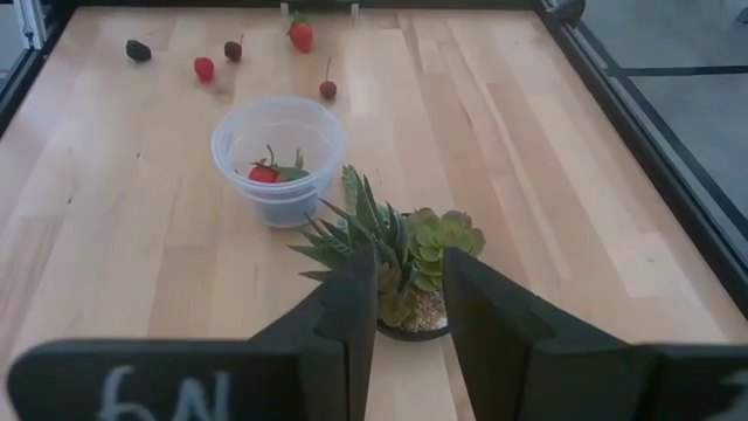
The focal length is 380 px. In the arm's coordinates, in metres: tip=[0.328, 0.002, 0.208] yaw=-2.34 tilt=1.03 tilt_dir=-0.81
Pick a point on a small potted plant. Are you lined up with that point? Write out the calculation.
Small potted plant: pixel (409, 237)
Spot straight below the gripper: (369, 416)
Offset right in the image ≈ 0.024 m
Offset up in the image ≈ 0.101 m
Image right, in the arm's axes = (cos(yaw), sin(yaw)) = (cos(-2.34), sin(-2.34)) = (-0.696, -0.718)
Image up, in the arm's axes = (-sin(yaw), cos(yaw)) = (0.718, -0.696)
Move = offset right * image right + offset up * image up = 0.024 * (-0.696, -0.718) + 0.101 * (0.718, -0.696) = (0.056, -0.088) m
New position = tip + move = (0.328, 0.002) + (0.056, -0.088) = (0.384, -0.086) m
Distance to move = sqrt(0.056^2 + (-0.088)^2) = 0.104 m
Lined up (within 0.02 m)? 0.104 >= 0.02, so no
